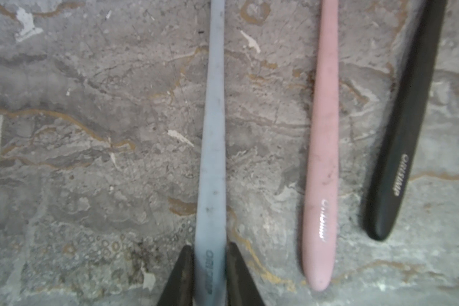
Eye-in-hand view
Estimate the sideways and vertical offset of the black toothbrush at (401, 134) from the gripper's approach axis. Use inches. 3.6 inches right; 1.8 inches up
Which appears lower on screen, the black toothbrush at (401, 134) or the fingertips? the fingertips
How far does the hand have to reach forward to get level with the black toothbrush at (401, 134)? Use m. around 0.024 meters
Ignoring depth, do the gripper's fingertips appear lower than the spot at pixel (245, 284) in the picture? no
